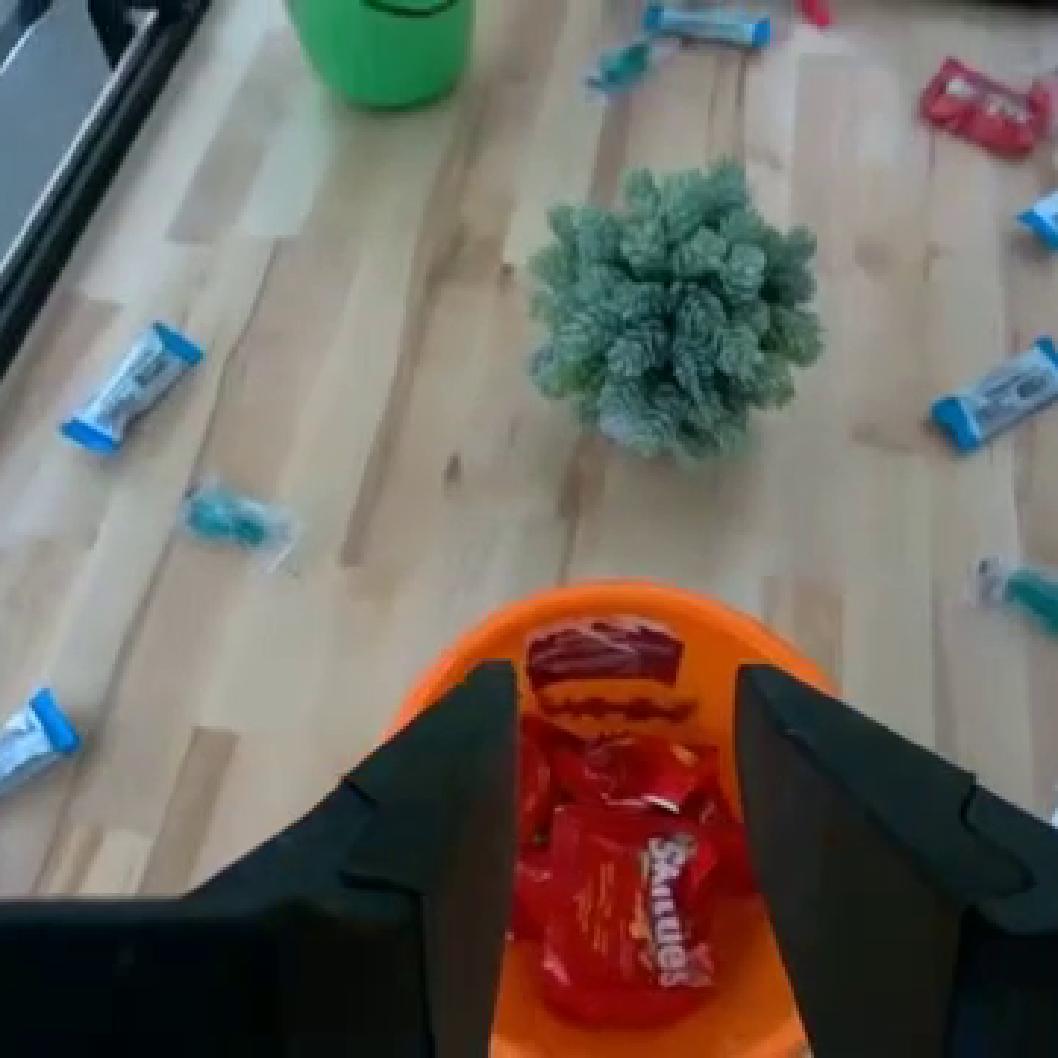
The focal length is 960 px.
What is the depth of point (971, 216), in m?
0.61
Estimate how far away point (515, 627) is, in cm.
34.0
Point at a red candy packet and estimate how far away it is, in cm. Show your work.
Position in the image: (630, 968)
Edge pixels: (547, 915), (708, 920)
Span in pixels = √((708 − 547)² + (920 − 915)²) = 161 px
True span ≈ 6.1 cm
Depth = focal length × true span ÷ span in pixels = 960 × 6.1 ÷ 161 = 36.4 cm
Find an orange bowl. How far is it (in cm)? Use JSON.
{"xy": [656, 603], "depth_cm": 34.3}
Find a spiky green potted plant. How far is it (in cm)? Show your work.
Position in the image: (674, 283)
Edge pixels: (541, 325), (808, 303)
Span in pixels = √((808 − 541)² + (325 − 303)²) = 268 px
True span ≈ 12.7 cm
Depth = focal length × true span ÷ span in pixels = 960 × 12.7 ÷ 268 = 45.5 cm
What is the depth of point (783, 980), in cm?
31.4
